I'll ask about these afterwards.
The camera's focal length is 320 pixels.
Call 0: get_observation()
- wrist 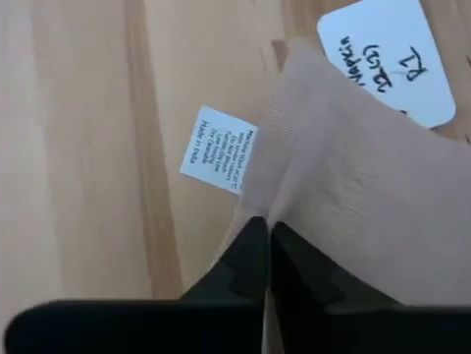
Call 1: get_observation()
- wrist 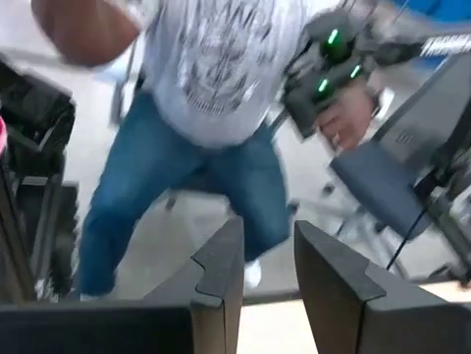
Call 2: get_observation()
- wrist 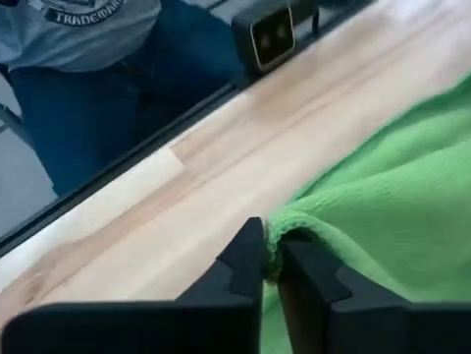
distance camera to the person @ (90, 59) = 710 millimeters
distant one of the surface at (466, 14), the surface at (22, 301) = the surface at (466, 14)
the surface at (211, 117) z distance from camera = 266 millimeters
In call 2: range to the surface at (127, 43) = 739 millimeters
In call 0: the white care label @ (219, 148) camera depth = 102 millimeters
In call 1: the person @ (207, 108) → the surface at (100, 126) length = 1132 millimeters
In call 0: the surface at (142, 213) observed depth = 106 millimeters
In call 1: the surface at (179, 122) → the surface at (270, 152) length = 326 millimeters
